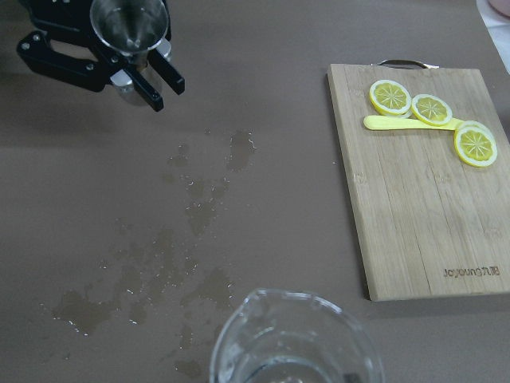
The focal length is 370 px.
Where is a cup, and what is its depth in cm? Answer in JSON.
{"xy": [285, 337], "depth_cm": 36.5}
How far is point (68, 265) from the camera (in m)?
0.385
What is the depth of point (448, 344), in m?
0.399
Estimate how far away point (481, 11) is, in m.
0.812
